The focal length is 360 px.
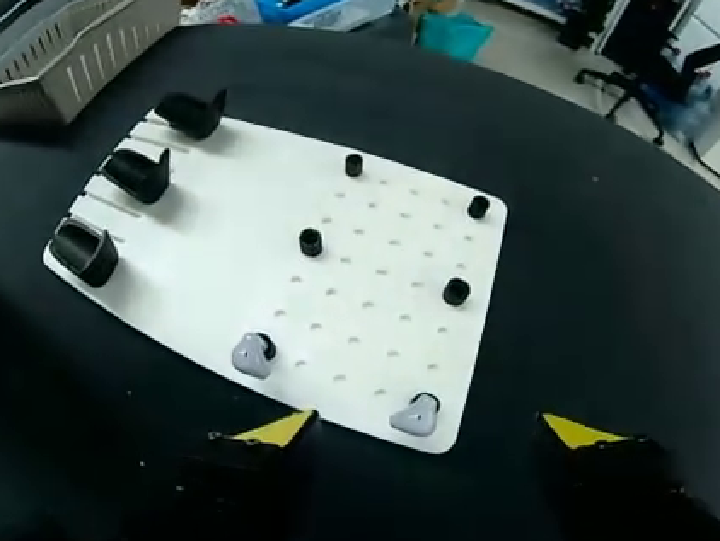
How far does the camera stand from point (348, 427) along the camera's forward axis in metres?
0.156

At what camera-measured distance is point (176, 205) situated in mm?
208

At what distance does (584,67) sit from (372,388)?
107.22 inches

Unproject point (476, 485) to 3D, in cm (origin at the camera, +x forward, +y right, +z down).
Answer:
(14.7, 5.3, 10.6)

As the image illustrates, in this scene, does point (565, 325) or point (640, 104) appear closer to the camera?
point (565, 325)

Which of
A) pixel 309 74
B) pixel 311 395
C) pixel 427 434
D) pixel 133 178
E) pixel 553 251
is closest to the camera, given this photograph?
pixel 427 434

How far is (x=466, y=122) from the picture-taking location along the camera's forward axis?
26.5 centimetres

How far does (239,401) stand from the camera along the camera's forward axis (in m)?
0.165

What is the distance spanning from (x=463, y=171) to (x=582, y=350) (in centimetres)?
14.5

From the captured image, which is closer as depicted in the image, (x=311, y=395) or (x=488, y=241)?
(x=311, y=395)

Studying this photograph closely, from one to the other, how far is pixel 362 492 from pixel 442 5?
1591mm

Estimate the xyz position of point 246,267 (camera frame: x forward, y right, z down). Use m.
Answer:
(0.190, -0.062, -0.002)

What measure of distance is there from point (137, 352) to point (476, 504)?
198 millimetres

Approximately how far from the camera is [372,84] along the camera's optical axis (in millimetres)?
284

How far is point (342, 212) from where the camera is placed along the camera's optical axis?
0.682 ft

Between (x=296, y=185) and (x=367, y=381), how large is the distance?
12.4cm

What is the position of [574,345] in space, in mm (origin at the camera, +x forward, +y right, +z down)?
(181, 124, 44)

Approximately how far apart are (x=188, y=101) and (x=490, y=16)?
109.50 inches

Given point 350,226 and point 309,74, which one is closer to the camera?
point 350,226

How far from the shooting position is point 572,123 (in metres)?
0.283

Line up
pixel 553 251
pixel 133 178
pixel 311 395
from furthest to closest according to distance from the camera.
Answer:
1. pixel 553 251
2. pixel 133 178
3. pixel 311 395

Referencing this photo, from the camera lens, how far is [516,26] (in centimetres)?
203.7

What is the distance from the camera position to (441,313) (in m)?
0.181
